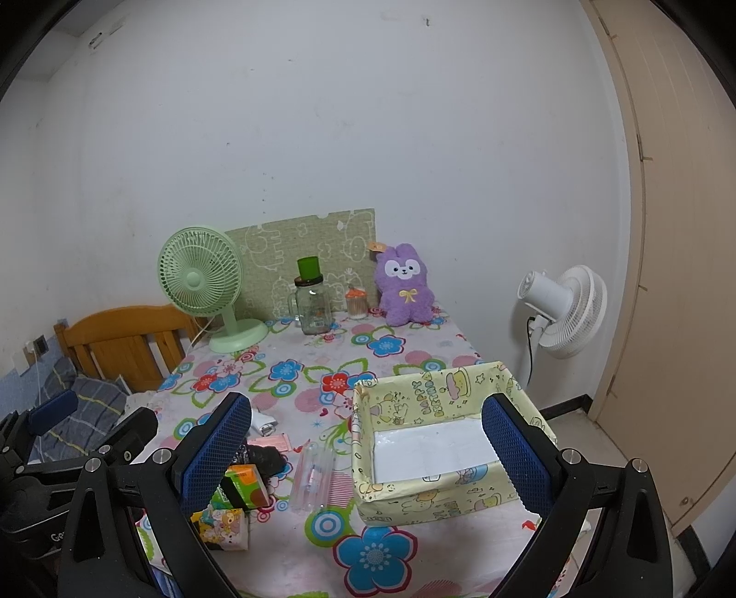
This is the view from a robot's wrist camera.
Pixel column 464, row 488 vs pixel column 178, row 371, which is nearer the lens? Pixel column 464, row 488.
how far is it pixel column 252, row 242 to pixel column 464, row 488 76.5 cm.
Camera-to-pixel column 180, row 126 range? 57.0 cm.
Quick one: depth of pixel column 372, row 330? 68.8 cm.
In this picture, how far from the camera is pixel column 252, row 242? 74.3 cm.
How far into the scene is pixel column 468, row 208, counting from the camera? 74.3 cm.
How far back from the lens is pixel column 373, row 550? 21.8 cm.
